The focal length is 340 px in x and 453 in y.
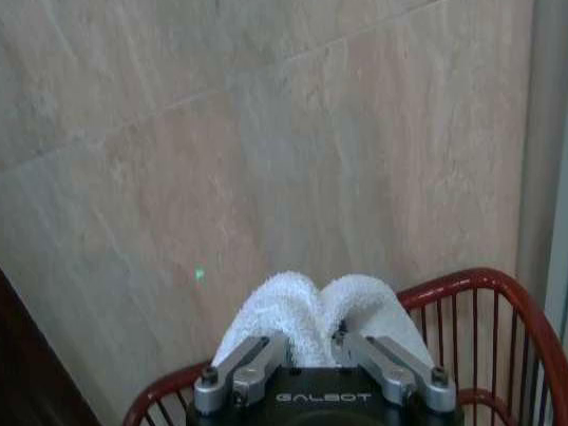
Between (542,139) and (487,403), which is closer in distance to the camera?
(542,139)

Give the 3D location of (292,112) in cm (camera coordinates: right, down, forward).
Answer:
(0.8, -6.5, 29.4)

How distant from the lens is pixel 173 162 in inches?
12.07

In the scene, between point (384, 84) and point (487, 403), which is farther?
point (487, 403)

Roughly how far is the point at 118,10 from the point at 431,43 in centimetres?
24.7

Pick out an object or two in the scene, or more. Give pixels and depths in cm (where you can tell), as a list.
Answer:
- white towel [306,311]
- red hamper [512,327]: 33.4 cm

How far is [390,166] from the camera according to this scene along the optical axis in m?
0.315

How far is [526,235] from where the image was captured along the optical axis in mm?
341

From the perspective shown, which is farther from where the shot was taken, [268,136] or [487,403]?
[487,403]

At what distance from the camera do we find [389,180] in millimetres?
321

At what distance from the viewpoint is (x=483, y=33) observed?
27.8cm

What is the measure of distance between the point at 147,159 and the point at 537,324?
351 millimetres

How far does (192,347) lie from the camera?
1.257 feet

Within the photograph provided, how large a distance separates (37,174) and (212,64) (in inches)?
6.92

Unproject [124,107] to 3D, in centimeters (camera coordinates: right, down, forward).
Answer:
(-13.3, -6.6, 28.8)

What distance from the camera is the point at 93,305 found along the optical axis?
36.0 centimetres

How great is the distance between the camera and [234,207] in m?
0.324

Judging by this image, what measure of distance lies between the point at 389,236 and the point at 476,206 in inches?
3.53
